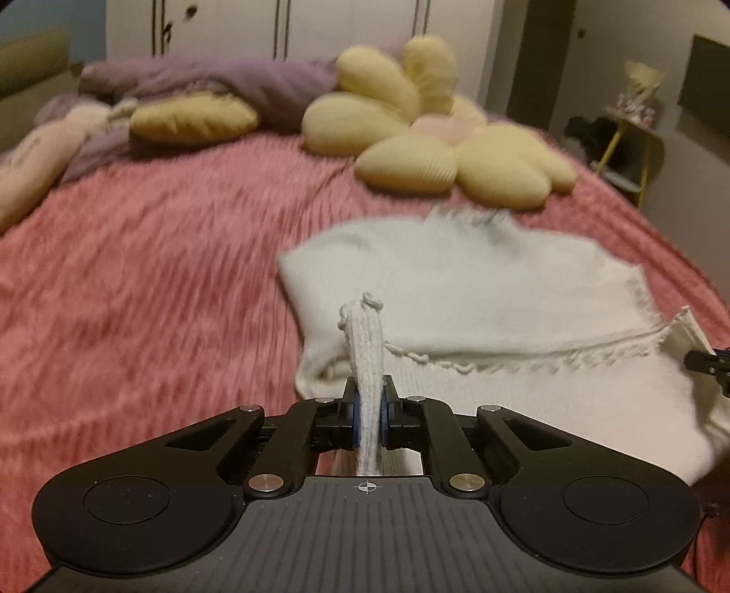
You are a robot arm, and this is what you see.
the spot at pixel (331, 19)-the spot at pixel (361, 178) closer to camera - the spot at pixel (361, 178)
pink bedspread (x, y) - (137, 283)
